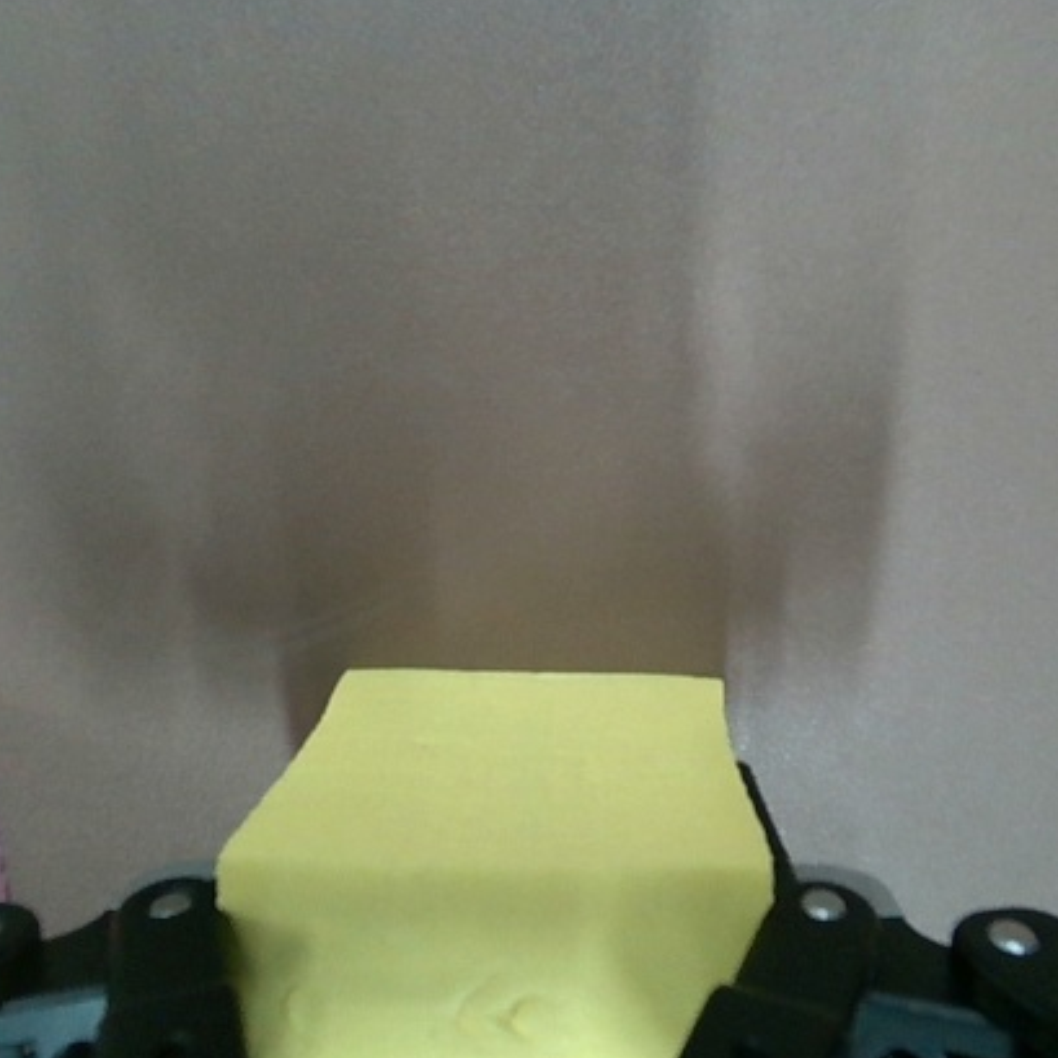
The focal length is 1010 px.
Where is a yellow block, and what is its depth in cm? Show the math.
Location: (503, 870)
Edges: (218, 873), (769, 873)
Size in the image = 769 - 218 = 551 px
True size ≈ 6.2 cm
Depth = focal length · true size / size in the image = 1010 · 6.2 / 551 = 11.4 cm
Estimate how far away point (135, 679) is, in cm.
16.2
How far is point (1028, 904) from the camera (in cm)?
17.1
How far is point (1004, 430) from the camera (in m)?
0.153
